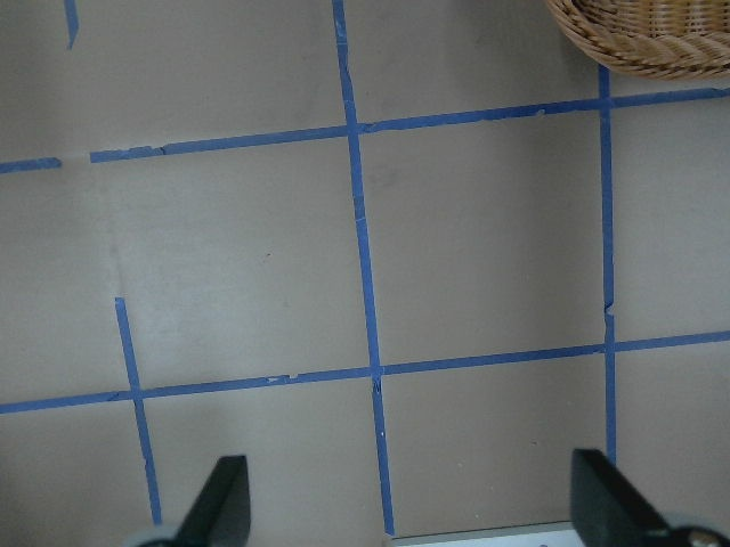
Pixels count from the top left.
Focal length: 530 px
1. How far does the camera sit from the surface at (121,177)?
50.6cm
2. Distance, the surface at (142,21) to the surface at (355,112)?
21.0cm
3. From where this photo was taken, how far away is the surface at (142,21)?
48.1cm
4. So how far is the surface at (681,471) from the surface at (551,525)?
14.9cm
5. please estimate depth for the surface at (355,112)
49.5cm
